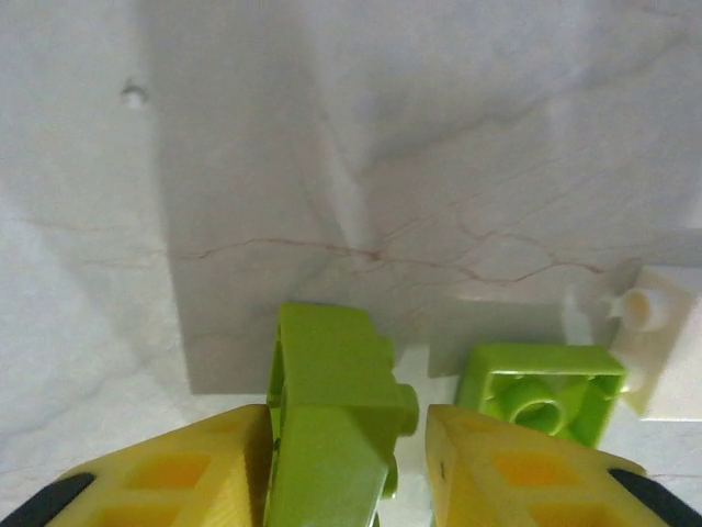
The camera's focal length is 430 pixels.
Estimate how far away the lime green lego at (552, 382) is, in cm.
9.4
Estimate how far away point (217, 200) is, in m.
0.084
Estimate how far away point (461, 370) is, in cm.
10.5
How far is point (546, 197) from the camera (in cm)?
8.9
